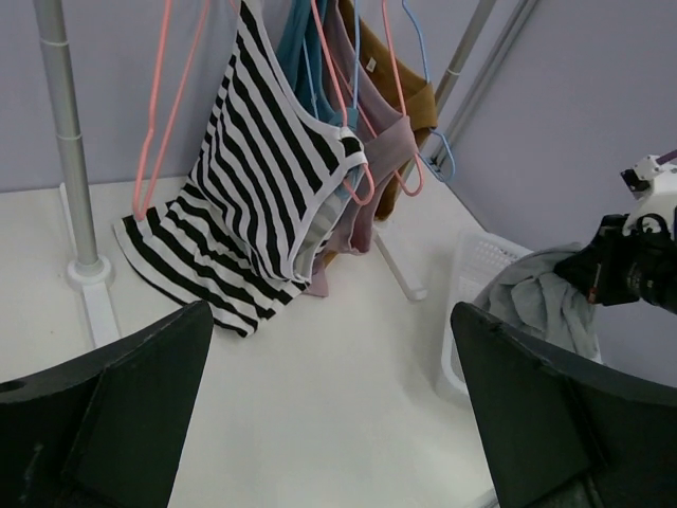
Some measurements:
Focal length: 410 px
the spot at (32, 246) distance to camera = 60.9 centimeters
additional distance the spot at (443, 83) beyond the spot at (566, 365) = 52.0 centimeters
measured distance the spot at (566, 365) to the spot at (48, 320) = 64.1 centimeters
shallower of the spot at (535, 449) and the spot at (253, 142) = The spot at (535, 449)
